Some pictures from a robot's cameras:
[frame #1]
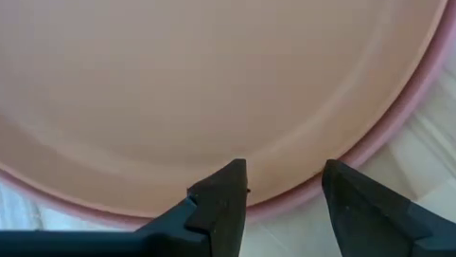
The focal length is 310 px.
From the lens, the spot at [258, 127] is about 0.131 metres away.
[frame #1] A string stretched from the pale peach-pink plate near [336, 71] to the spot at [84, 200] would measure 0.121 metres.
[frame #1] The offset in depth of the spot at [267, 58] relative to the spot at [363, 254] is 0.056 metres.
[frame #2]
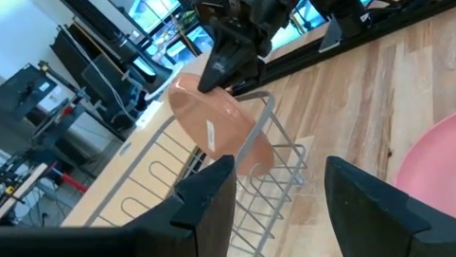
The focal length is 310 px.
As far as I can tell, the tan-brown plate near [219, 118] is 0.374 metres from the camera.
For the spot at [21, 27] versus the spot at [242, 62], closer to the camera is the spot at [242, 62].
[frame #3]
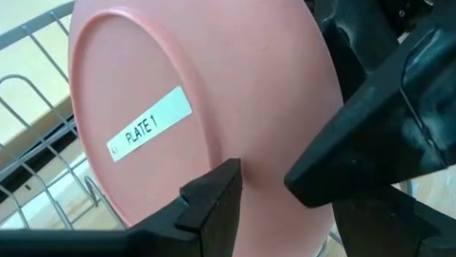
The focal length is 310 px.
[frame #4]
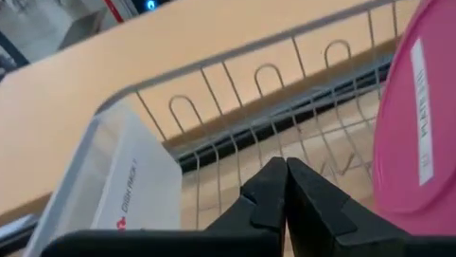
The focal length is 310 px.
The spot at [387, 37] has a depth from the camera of 0.473 metres.
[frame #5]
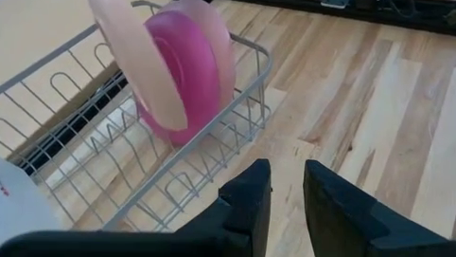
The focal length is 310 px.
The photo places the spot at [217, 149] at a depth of 0.473 metres.
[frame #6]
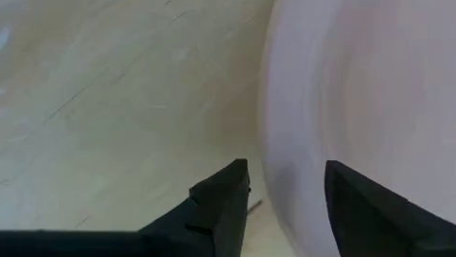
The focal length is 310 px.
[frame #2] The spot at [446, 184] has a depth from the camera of 0.296 metres.
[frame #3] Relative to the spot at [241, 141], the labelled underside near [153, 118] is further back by 0.029 metres.
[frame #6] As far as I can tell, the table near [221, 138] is 0.118 metres from the camera.
